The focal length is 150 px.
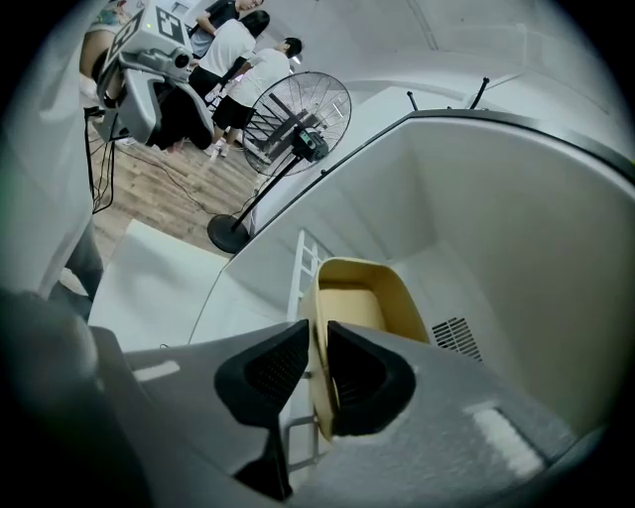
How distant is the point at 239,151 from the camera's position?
83.00 inches

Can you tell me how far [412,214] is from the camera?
19.9cm

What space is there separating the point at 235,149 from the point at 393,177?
9.325ft

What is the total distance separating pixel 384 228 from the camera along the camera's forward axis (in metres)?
0.218

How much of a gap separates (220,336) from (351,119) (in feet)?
5.954

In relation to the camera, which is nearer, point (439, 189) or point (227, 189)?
point (439, 189)

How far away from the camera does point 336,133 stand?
1.216 metres

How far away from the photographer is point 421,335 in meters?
0.127

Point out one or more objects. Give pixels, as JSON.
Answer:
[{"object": "wire shelf", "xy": [303, 267]}, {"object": "container", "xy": [362, 299]}]

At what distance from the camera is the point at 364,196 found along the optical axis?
0.611 feet

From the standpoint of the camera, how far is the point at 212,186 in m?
1.364

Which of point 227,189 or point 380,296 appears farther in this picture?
point 227,189

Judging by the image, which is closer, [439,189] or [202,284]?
[439,189]

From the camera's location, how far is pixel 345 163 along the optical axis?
0.161 metres

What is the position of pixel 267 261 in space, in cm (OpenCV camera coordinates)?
(-9.1, 2.2, 26.4)

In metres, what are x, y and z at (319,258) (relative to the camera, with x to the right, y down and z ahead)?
(0.004, 0.013, 0.222)

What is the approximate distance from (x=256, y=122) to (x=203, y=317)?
324.4 cm

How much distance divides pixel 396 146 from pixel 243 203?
1844 millimetres
